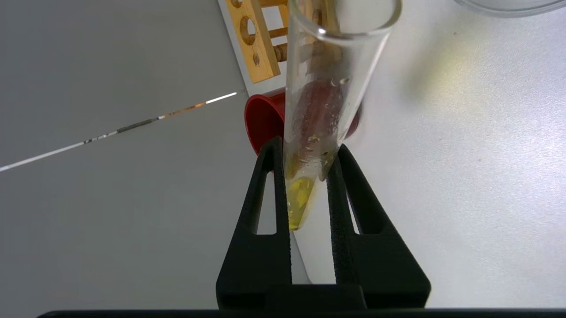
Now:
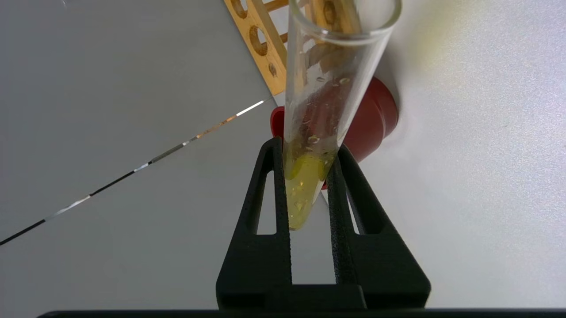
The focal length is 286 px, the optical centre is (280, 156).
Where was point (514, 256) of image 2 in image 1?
[434, 252]
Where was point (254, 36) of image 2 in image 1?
[243, 26]
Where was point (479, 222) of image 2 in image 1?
[411, 221]
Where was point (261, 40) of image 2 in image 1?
[249, 31]
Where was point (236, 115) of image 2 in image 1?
[205, 102]
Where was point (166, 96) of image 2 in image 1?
[141, 69]
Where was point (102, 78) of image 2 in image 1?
[75, 39]
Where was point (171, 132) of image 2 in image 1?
[140, 106]
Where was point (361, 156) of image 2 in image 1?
hidden
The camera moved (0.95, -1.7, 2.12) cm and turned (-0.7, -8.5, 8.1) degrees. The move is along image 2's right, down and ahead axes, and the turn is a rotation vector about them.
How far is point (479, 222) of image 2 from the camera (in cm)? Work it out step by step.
Match in image 1: (411, 221)
Lens distortion: small
Corrected for the turn = (411, 221) rotated by (0.7, 8.5, -8.1) degrees = (475, 199)
Parallax in y = 199 − 222 = -23 px
Pixels from centre = 199 − 156 = 43 px
Depth = (focal length × move down − pixels from centre × move ahead) / parallax = (286 × (-1.7) − 43 × 2.12) / (-23) = (-486.2 − 91.16) / (-23) = -577.36 / (-23) = 25.1 cm
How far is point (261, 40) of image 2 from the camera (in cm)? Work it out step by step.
Match in image 1: (249, 31)
Lens distortion: small
Corrected for the turn = (249, 31) rotated by (0.7, 8.5, -8.1) degrees = (274, 31)
Parallax in x = 274 − 261 = 13 px
Pixels from centre = 274 − 280 = -6 px
Depth = (focal length × move right − pixels from centre × move ahead) / parallax = (286 × 0.95 − (-6) × 2.12) / 13 = (271.7 − (-12.72)) / 13 = 284.42 / 13 = 21.9 cm
